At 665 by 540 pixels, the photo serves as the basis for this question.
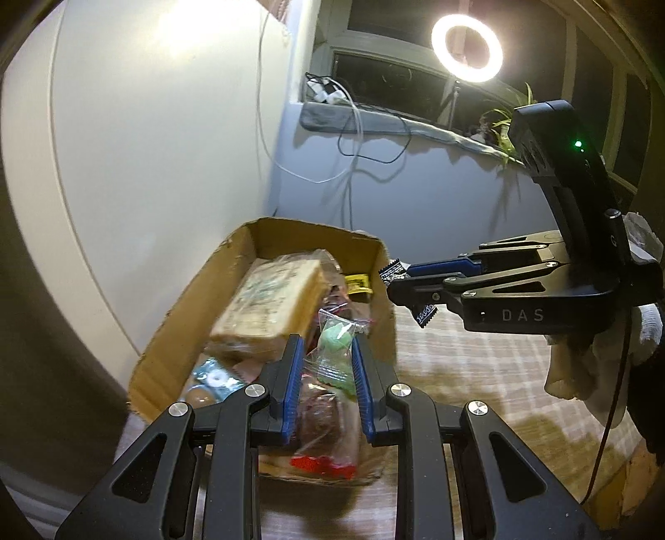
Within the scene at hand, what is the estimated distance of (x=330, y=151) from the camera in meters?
0.640

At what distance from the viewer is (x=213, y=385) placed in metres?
0.182

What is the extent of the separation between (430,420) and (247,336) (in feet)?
0.495

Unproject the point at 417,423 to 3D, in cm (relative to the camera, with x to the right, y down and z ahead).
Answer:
(2.6, 4.3, 6.2)

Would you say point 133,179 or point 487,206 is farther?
point 487,206

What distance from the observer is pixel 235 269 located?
279 millimetres

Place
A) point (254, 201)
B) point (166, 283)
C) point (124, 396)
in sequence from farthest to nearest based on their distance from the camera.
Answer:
point (254, 201) → point (166, 283) → point (124, 396)

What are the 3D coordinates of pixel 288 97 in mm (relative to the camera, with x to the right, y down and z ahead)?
(-100, -467, 548)

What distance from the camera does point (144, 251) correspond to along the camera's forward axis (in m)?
0.186

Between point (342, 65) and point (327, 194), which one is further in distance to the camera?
point (342, 65)

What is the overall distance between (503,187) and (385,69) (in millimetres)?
938

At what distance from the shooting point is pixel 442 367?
238 millimetres

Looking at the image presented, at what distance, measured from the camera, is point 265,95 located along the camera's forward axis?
15.75 inches

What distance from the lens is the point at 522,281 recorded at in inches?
3.61

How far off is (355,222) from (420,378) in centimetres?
60.0

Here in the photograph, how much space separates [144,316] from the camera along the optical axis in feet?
0.643

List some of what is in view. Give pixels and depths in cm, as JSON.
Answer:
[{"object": "box", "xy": [369, 258], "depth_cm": 31.1}]

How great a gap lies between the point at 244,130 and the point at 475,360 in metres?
0.471
